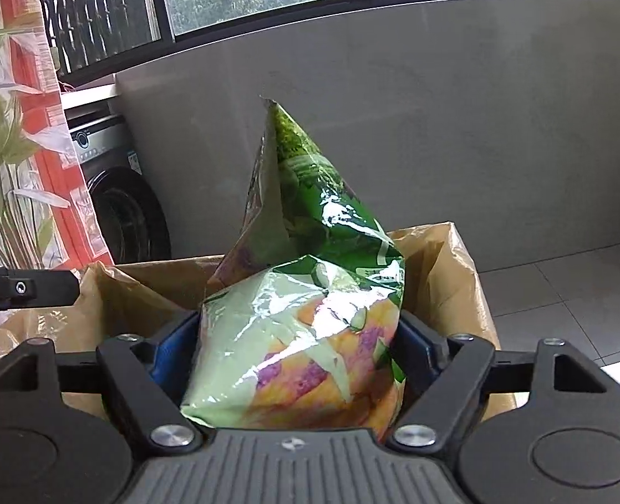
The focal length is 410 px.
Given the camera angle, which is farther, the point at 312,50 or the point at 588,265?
the point at 588,265

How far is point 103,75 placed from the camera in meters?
1.367

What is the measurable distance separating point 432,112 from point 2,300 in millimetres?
1328

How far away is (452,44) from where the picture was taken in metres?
1.154

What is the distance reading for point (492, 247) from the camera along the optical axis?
145.7 cm

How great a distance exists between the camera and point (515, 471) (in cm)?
4.8

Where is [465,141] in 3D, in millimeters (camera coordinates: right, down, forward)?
(527, -364, 1291)

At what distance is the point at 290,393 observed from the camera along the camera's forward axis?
0.096m

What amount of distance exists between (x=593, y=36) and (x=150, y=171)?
5.564ft

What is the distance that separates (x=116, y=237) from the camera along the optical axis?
4.068ft

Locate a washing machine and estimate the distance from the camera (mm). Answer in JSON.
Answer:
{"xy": [118, 193], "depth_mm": 1205}

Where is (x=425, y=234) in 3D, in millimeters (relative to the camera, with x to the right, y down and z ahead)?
(75, -11, 263)

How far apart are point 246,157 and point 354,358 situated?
1345 mm

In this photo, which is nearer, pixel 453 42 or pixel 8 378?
pixel 8 378

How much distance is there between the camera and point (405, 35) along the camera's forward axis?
3.802ft

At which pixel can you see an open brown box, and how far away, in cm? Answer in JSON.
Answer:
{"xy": [462, 270], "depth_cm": 21.0}

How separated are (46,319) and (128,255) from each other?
1105 mm

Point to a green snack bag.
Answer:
(308, 293)

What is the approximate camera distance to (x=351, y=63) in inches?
47.95

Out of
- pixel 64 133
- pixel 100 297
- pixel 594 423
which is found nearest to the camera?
pixel 594 423
